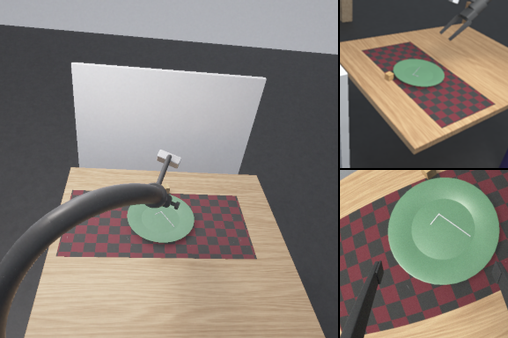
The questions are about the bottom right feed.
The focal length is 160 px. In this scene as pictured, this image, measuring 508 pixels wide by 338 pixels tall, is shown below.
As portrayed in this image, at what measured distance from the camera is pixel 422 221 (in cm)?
35.8

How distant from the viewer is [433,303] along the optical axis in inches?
13.08

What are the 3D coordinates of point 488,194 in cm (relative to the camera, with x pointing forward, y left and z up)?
(34.2, -15.0, 13.7)

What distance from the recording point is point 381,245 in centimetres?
37.3

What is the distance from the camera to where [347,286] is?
14.79 inches

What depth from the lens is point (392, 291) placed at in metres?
0.352

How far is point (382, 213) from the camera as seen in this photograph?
38.6 cm

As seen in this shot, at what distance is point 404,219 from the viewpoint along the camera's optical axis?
0.361 m

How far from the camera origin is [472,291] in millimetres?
321

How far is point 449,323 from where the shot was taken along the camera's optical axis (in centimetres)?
32.0
